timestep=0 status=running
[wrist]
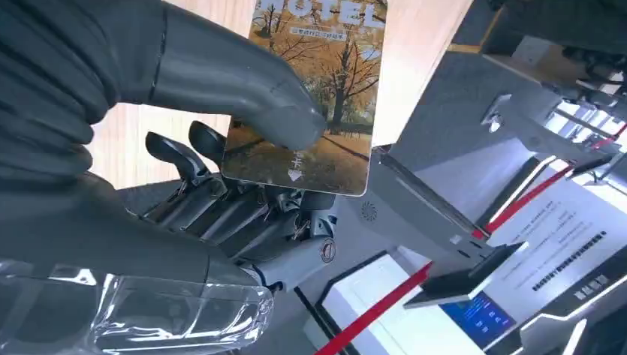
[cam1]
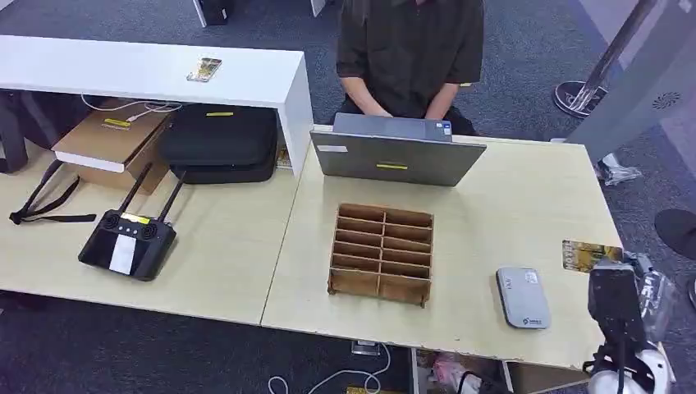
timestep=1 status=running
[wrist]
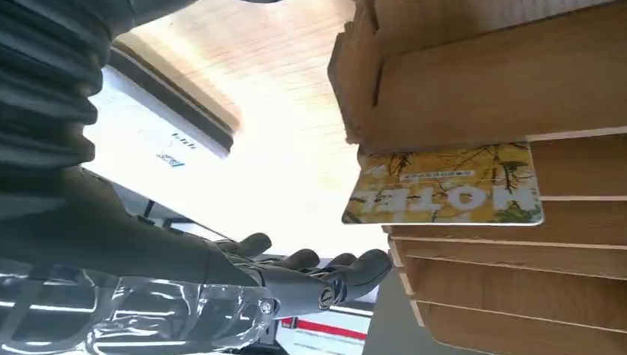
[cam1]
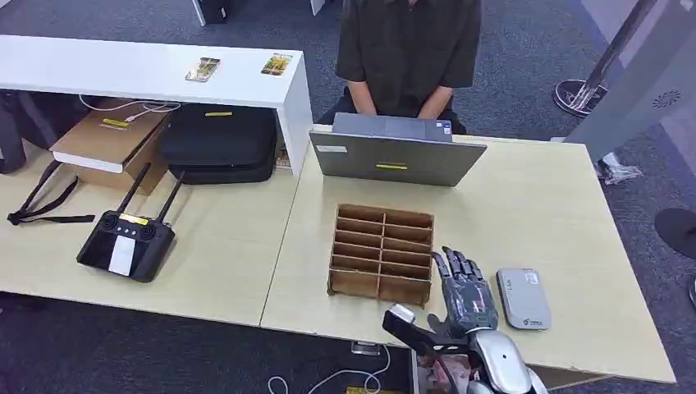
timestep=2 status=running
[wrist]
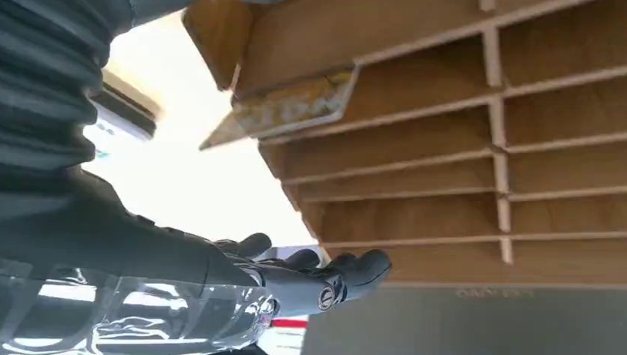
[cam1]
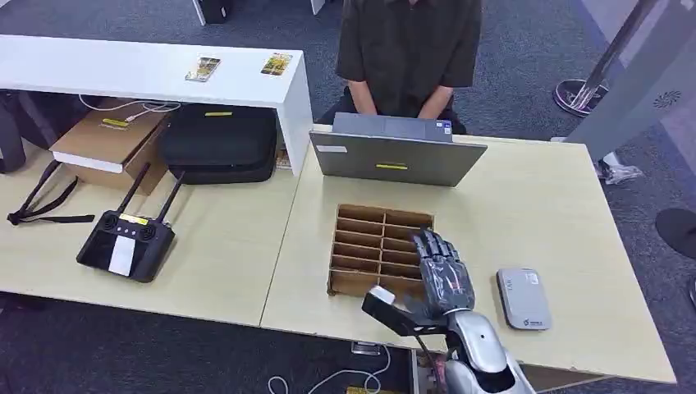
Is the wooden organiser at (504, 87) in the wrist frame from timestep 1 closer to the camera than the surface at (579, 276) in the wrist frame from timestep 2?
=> yes
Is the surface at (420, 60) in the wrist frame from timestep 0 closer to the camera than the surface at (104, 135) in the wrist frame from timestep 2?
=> no
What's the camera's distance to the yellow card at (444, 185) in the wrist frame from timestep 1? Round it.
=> 0.1 meters
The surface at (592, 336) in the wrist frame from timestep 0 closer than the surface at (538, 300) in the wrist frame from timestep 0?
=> yes
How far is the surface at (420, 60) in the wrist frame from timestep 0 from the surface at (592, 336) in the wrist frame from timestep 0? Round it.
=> 6.8 meters
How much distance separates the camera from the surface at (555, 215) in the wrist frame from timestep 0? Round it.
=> 6.0 meters
